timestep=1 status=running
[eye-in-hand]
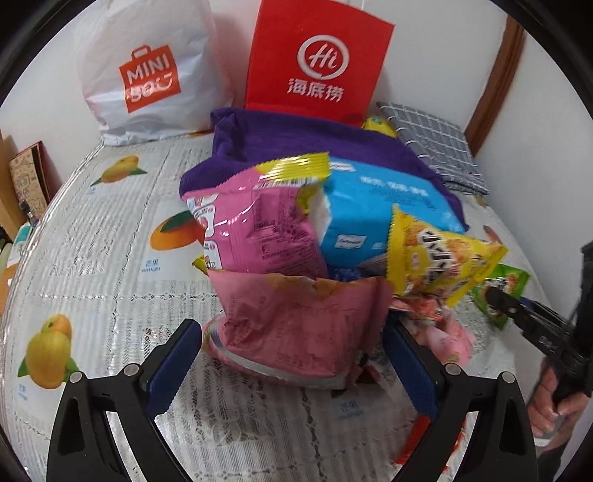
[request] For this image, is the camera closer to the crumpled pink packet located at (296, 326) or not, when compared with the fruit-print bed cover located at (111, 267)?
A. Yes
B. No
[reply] A. Yes
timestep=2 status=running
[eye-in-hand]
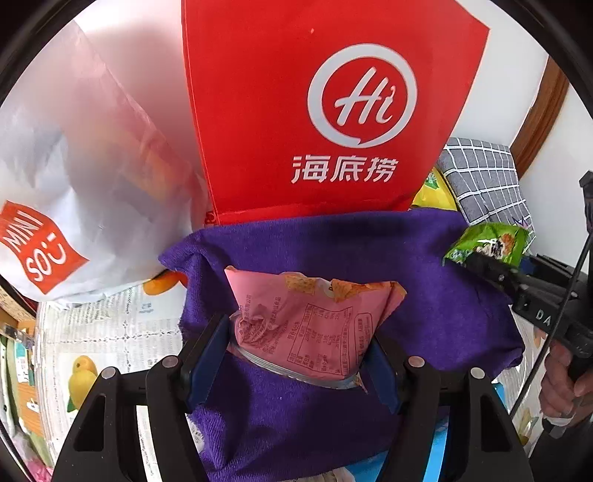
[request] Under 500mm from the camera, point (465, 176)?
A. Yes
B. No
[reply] A. Yes
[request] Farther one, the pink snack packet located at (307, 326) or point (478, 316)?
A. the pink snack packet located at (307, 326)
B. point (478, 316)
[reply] B. point (478, 316)
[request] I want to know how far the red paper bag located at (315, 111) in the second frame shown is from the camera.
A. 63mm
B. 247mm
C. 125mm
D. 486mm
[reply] C. 125mm
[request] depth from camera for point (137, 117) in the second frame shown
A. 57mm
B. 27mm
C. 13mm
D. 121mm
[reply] D. 121mm
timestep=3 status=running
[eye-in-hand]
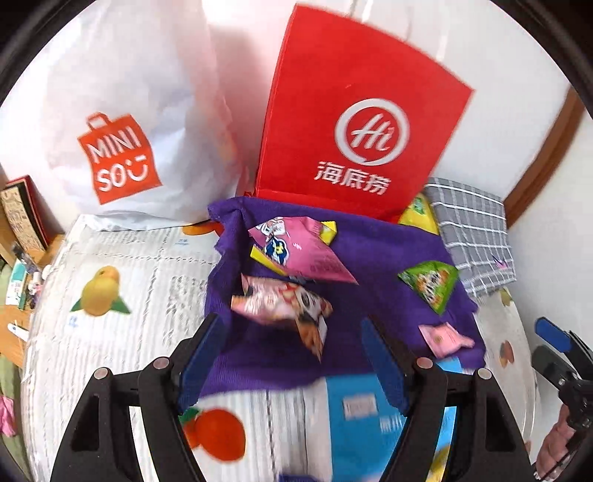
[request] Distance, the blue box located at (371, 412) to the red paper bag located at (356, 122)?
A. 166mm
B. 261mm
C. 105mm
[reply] B. 261mm
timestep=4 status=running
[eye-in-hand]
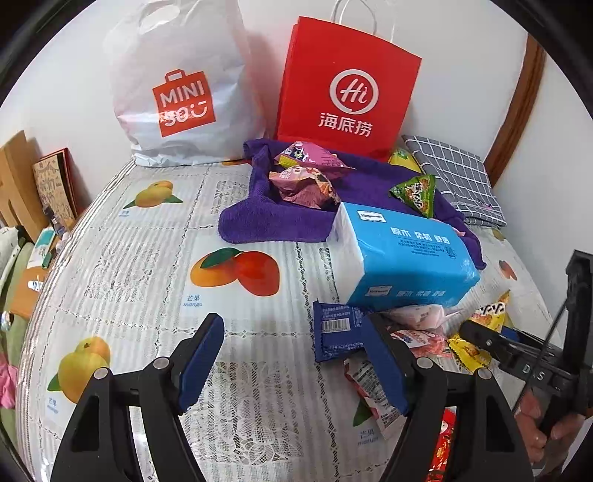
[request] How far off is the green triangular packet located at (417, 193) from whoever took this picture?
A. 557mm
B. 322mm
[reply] B. 322mm
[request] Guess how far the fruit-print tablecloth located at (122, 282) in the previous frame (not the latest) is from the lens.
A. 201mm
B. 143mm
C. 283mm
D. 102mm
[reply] A. 201mm
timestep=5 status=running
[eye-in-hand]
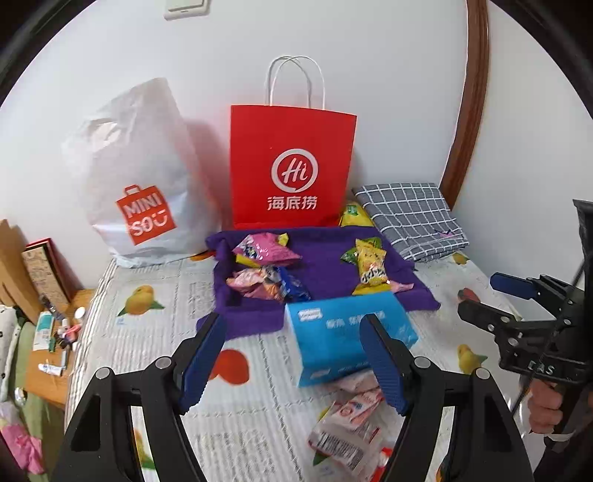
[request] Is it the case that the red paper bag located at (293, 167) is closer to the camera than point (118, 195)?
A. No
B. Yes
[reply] A. No
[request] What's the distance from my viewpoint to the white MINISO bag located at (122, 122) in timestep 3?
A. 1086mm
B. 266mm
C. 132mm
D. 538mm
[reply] C. 132mm
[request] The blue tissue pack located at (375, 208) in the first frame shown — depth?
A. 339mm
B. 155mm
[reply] B. 155mm
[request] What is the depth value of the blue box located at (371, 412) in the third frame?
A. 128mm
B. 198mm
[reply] A. 128mm
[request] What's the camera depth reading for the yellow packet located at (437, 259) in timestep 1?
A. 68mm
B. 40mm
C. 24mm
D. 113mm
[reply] D. 113mm
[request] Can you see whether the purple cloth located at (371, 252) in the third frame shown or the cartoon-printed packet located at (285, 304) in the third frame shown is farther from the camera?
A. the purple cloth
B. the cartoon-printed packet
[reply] A. the purple cloth
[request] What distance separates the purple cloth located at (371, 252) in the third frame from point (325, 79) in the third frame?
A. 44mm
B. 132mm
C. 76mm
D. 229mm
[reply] D. 229mm
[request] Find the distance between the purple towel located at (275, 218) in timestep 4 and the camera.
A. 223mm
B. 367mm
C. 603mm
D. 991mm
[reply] A. 223mm
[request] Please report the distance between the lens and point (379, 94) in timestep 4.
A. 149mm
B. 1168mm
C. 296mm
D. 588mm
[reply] C. 296mm
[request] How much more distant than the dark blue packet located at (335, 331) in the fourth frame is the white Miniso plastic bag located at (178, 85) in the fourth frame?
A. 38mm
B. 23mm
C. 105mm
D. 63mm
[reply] D. 63mm
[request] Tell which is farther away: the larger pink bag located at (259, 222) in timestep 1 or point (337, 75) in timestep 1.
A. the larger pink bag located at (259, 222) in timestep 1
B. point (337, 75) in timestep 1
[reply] B. point (337, 75) in timestep 1
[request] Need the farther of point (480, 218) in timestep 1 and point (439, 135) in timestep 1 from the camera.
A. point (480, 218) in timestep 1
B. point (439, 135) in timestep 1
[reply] B. point (439, 135) in timestep 1
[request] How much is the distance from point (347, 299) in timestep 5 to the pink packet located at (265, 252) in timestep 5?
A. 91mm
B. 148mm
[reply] B. 148mm
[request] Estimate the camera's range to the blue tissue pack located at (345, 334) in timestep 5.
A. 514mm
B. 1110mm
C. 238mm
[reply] C. 238mm
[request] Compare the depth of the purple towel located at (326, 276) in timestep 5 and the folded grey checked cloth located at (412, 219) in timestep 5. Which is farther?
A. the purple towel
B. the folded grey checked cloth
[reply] B. the folded grey checked cloth
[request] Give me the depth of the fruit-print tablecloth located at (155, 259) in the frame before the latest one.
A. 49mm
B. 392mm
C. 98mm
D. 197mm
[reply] D. 197mm
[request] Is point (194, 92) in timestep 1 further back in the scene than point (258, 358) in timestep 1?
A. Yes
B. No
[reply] A. Yes
